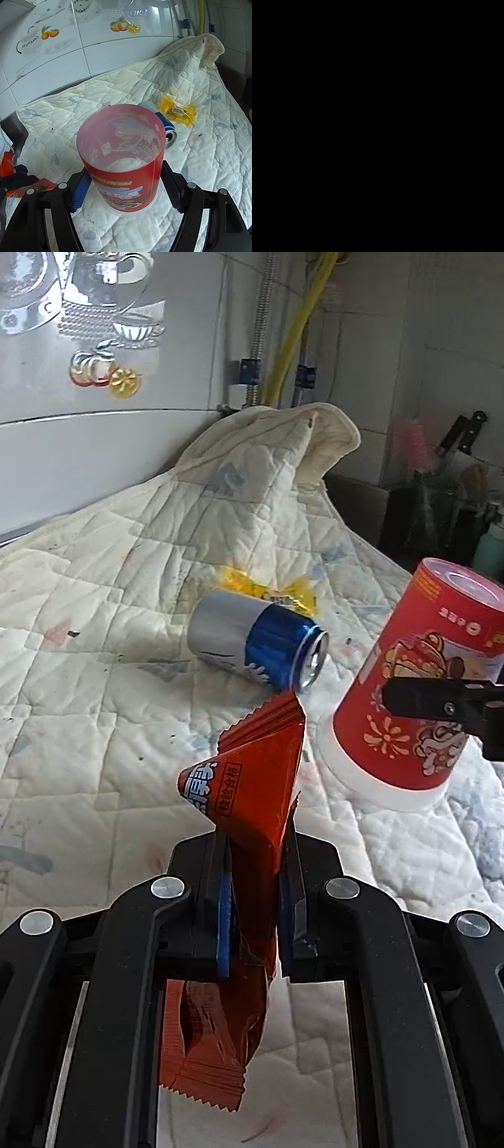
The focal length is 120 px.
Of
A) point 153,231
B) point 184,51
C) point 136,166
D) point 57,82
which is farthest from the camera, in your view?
point 57,82

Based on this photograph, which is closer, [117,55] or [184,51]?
[184,51]

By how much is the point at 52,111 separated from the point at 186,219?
0.450m

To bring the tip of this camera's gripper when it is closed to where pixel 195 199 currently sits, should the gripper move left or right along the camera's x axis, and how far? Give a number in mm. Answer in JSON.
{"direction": "right", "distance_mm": 42}

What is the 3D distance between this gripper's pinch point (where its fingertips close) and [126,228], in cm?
11.6

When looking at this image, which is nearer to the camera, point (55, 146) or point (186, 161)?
point (186, 161)

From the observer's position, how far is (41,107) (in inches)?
13.30

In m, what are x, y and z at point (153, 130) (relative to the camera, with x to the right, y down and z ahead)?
(0.016, 0.003, 0.067)

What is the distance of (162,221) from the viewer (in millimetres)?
136

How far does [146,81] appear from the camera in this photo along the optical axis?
1.214 ft

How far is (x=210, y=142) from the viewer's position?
228 mm

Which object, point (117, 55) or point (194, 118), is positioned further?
point (117, 55)

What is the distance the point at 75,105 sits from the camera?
379mm

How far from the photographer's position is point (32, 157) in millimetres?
276

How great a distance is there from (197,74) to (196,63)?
0.159 feet

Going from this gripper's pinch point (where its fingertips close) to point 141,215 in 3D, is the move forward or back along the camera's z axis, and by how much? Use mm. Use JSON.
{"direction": "forward", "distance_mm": 22}

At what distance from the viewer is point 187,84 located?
312 millimetres

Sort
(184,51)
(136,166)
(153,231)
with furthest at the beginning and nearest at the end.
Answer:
1. (184,51)
2. (153,231)
3. (136,166)

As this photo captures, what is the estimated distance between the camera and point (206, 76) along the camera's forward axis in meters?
0.322

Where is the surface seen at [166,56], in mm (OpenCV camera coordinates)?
(133, -235, 334)

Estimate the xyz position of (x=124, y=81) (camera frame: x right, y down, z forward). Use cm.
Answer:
(-0.6, -14.6, 37.4)

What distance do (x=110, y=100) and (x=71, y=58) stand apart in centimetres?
19.9

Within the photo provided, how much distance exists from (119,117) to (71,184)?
0.061 m

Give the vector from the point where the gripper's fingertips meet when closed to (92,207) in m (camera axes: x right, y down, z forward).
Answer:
(-0.061, 0.100, 0.040)

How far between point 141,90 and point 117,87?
0.081 m

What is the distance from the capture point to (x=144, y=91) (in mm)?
370

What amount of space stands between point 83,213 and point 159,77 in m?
0.402
